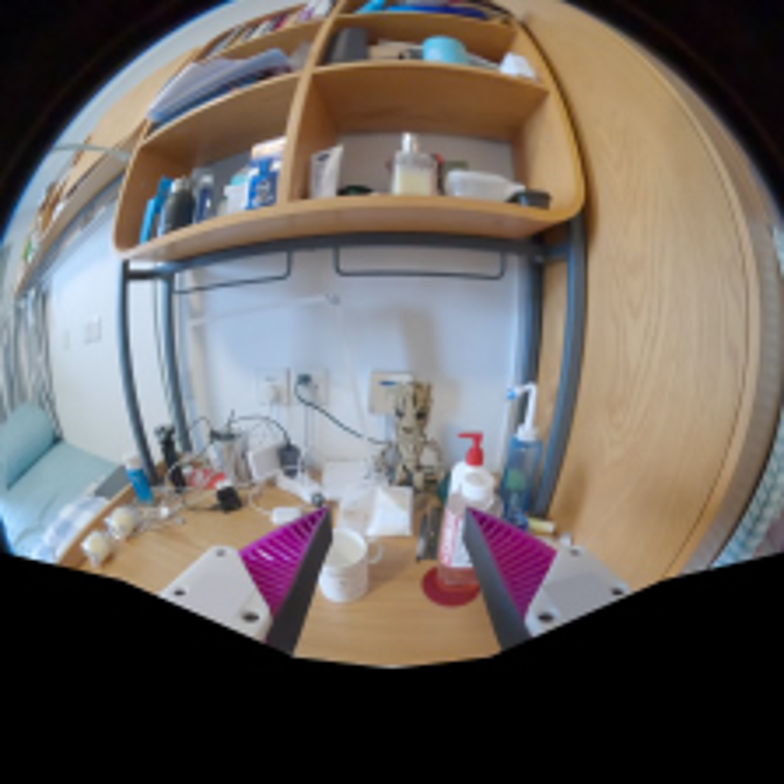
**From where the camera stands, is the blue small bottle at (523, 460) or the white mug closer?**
The white mug.

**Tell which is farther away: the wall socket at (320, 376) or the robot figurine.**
The wall socket.

